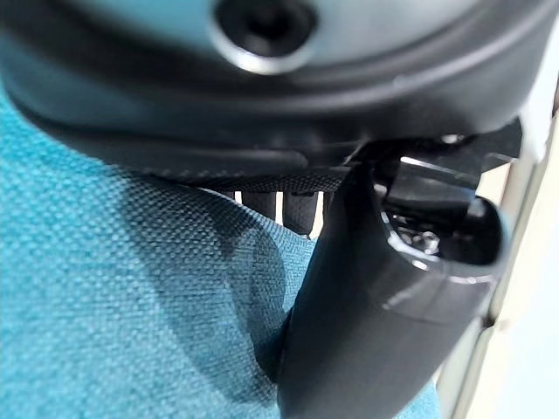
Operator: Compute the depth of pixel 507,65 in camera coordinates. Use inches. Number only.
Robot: 1.8
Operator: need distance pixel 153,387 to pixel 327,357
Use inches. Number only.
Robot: 1.6
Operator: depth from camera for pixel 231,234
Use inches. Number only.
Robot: 3.1
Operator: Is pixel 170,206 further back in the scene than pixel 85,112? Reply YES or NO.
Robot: YES.
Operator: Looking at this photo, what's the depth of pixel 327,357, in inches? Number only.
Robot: 2.7
